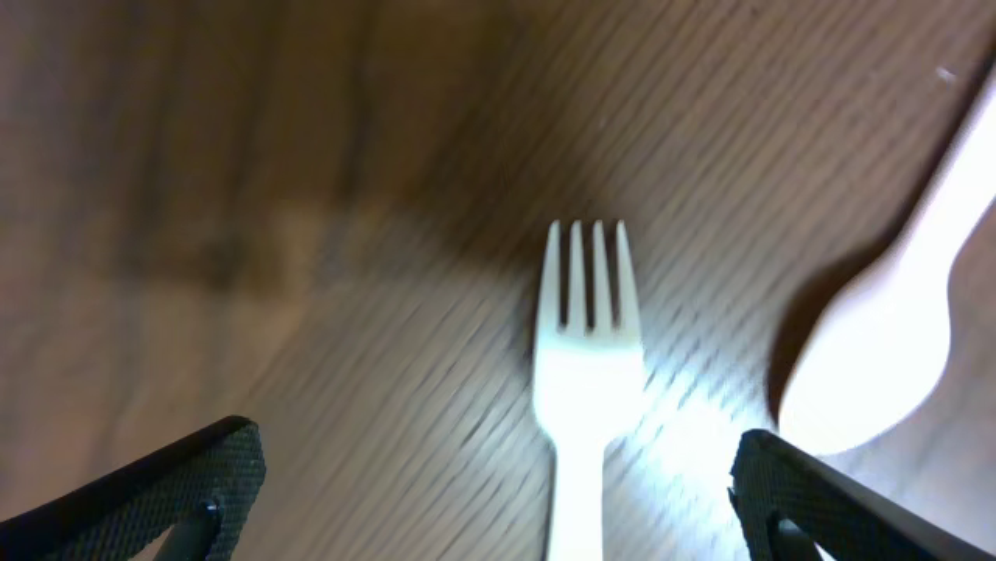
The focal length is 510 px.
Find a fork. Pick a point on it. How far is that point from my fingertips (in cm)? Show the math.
Where the fingertips would meet: at (492, 464), depth: about 9.5 cm
Fork: at (589, 374), depth: about 12.4 cm
Forward = object depth - fingertip depth = 12.4 - 9.5 = 2.9 cm
Right of the fingertips: about 2.4 cm
Down from the fingertips: about -1.1 cm
Distance = sqrt(forward^2 + right^2 + down^2) = sqrt(2.9^2 + 2.4^2 + (-1.1)^2) = 3.9 cm
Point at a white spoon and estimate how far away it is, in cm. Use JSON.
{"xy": [869, 366], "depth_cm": 12.2}
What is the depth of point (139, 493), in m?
0.068
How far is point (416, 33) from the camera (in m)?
0.107
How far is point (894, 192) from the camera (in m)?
0.117
